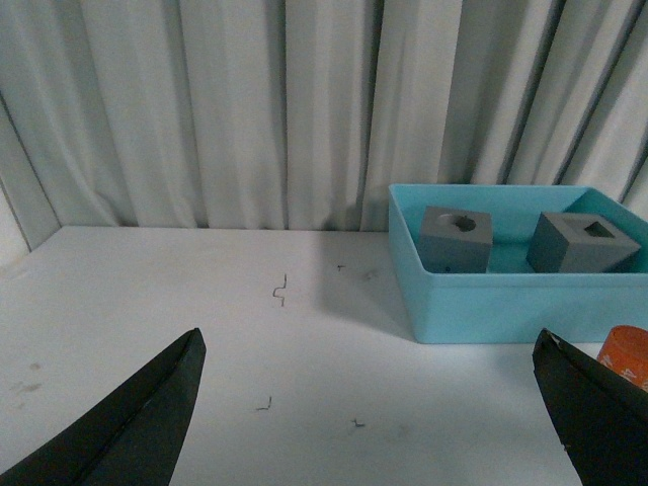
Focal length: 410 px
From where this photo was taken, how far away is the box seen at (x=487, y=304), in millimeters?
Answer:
I'd estimate 422 mm.
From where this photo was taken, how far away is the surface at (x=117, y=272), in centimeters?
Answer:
57.0 cm or so.
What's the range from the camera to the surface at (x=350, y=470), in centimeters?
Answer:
I'd say 33.6 cm.
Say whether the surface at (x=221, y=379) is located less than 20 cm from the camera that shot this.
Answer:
no
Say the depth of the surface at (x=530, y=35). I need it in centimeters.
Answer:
Its depth is about 51.2 cm.
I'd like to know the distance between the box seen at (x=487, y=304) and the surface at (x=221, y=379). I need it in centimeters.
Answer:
28.8 cm or so.
